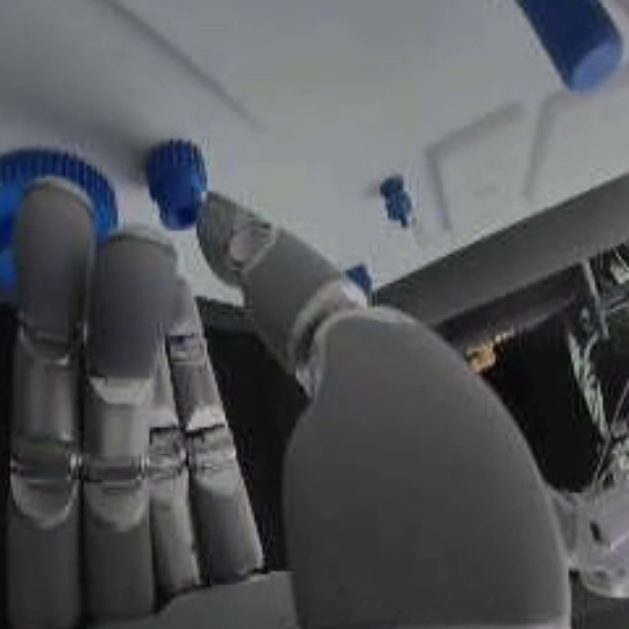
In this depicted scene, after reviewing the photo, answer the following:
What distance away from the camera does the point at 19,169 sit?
0.279 feet

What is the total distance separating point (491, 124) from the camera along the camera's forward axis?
0.158 m

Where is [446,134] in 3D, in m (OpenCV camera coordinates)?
(0.065, -0.071, 0.163)

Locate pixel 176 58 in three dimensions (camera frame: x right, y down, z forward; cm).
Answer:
(-3.7, -6.1, 8.9)

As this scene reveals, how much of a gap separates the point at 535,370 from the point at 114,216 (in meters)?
3.002

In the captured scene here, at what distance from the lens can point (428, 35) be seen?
0.108 meters

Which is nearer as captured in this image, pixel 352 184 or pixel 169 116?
pixel 169 116

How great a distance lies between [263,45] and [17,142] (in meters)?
0.081

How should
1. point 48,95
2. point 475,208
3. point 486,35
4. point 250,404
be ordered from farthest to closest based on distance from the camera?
point 250,404 → point 475,208 → point 486,35 → point 48,95

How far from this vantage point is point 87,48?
73 millimetres

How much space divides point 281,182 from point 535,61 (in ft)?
0.399

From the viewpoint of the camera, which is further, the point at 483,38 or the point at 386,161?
the point at 386,161

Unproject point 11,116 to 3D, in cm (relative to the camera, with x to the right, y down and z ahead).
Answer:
(-8.7, -5.1, 7.6)

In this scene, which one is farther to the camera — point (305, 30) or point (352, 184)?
point (352, 184)

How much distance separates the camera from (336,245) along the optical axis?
23.8cm

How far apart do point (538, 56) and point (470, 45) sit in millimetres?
38

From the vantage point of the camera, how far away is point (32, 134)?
0.085 metres

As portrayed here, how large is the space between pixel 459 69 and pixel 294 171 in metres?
0.078

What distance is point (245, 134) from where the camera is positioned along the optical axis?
5.00 inches

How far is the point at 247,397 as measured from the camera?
101.6 centimetres

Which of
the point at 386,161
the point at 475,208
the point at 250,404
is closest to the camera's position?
the point at 386,161

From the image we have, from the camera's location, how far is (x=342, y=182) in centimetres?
17.5

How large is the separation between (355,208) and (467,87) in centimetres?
8.4
